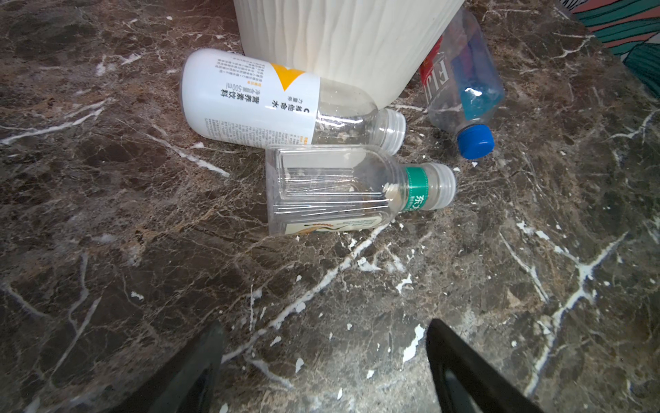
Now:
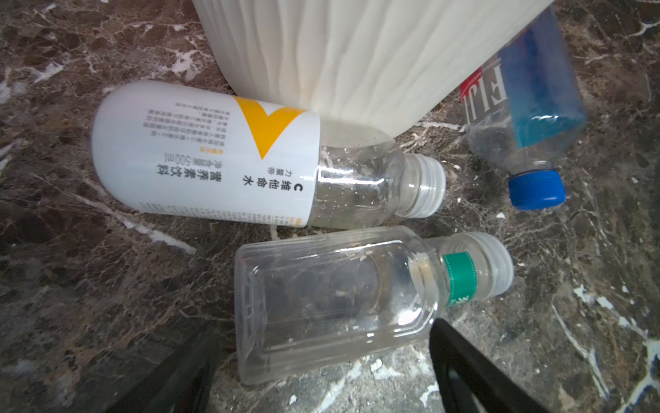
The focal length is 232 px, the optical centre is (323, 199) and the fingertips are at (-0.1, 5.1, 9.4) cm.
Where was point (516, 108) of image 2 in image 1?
[454, 83]
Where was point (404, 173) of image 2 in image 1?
[376, 120]
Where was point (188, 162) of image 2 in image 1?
[240, 89]
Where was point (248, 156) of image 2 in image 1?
[276, 89]
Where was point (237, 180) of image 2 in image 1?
[268, 103]
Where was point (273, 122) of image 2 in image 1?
[291, 72]
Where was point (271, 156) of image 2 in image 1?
[290, 90]
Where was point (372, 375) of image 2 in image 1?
[358, 267]
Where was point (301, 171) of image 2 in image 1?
[308, 101]
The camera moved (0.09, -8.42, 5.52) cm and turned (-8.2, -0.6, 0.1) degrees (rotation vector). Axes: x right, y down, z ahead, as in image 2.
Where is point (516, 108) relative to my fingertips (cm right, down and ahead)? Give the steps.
In image 1: (454, 83)
Lens distortion: small, but non-square pixels can throw off triangulation
Estimated depth ≈ 16.5 cm
Right of the camera ≈ 13.8 cm
Down from the camera ≈ -6.1 cm
Offset = (right, down, depth) - fingertips = (13.8, -6.1, 16.5) - (-0.1, 5.1, 9.4) = (13.9, -11.2, 7.1) cm
Would closing now pinch that exact spot? no
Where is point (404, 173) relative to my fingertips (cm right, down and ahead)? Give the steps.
In image 1: (376, 120)
Lens distortion: small
Corrected for the turn = (376, 120) rotated by (8.2, 0.6, -0.1) degrees = (382, 80)
Shift in y = 80 - 173 = -93 px
Pixels from centre = 80 - 199 = -119 px
Depth = (focal length × move down - pixels from centre × move ahead) / shift = (232 × (-8.42) - (-119) × 5.52) / (-93) = (-1953.44 - (-656.88)) / (-93) = -1296.56 / (-93) = 13.9 cm
Right of the camera ≈ 4.8 cm
Down from the camera ≈ -1.4 cm
Offset = (right, down, depth) - fingertips = (4.8, -1.4, 13.9) - (-0.1, 5.1, 9.4) = (4.9, -6.5, 4.5) cm
Would closing now pinch that exact spot? no
